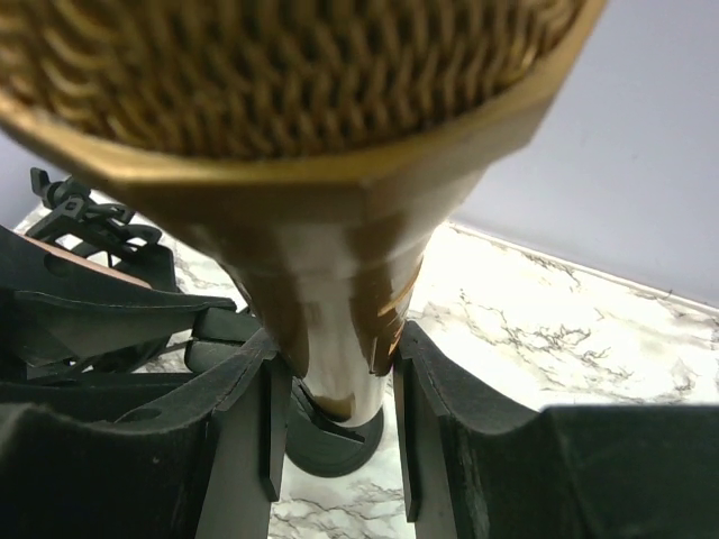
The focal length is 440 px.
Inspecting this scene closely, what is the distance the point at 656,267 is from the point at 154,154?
0.561 meters

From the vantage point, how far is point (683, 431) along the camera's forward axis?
32 mm

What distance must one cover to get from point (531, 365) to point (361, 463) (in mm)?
207

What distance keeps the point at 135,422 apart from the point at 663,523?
0.066 m

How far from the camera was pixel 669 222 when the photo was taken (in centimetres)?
43.1

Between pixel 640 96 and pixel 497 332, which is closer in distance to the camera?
pixel 640 96

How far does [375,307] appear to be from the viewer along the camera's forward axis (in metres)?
0.086

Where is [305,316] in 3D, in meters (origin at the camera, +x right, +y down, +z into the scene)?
(-0.011, 0.008, 0.085)

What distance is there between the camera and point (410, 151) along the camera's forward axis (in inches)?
1.97

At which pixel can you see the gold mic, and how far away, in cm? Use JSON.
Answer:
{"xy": [338, 248], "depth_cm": 6.2}

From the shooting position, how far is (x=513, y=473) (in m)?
0.045

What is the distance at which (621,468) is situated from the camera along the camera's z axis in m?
0.030

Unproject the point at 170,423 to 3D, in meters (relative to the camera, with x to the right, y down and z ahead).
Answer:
(-0.029, 0.023, 0.067)

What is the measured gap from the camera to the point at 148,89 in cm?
4.4

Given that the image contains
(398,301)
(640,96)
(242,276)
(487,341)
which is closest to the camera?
(242,276)

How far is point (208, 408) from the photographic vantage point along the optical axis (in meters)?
0.076

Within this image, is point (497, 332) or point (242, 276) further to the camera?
point (497, 332)

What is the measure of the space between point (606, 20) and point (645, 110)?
0.274 ft
